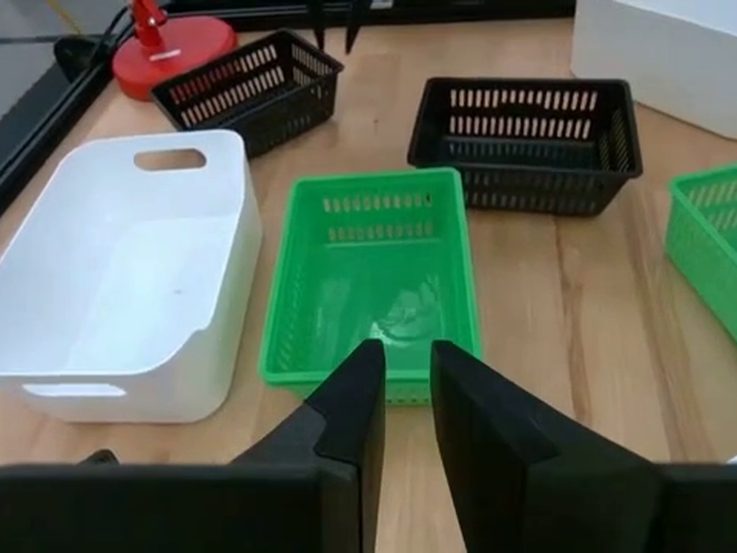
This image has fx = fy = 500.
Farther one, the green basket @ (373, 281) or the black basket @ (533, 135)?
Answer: black basket
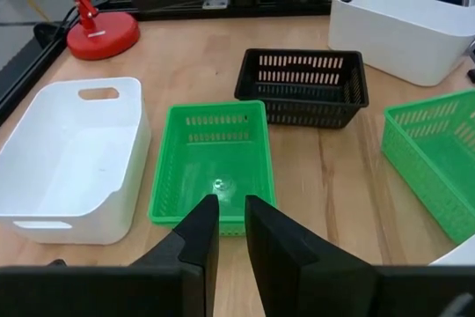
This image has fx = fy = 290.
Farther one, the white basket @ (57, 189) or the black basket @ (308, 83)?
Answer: black basket
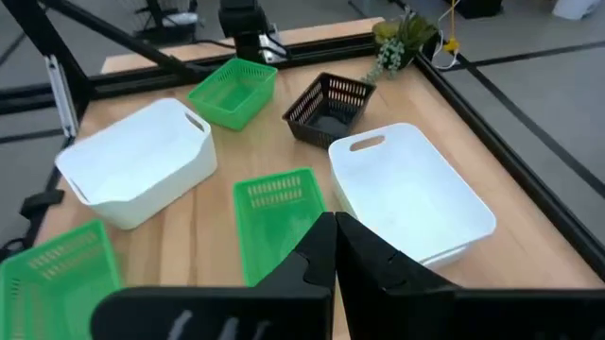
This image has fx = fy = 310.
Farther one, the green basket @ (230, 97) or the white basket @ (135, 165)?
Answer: green basket
